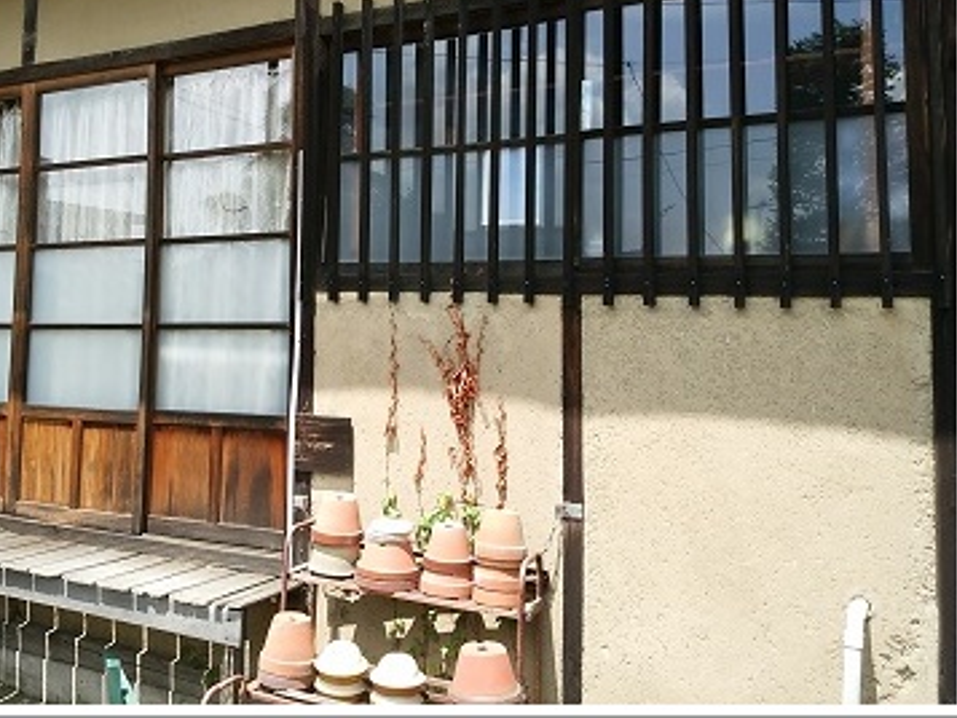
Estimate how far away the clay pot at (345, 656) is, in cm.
254.7
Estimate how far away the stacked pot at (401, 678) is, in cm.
246.3
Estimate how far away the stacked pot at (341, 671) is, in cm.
254.4
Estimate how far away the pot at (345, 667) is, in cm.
254.4
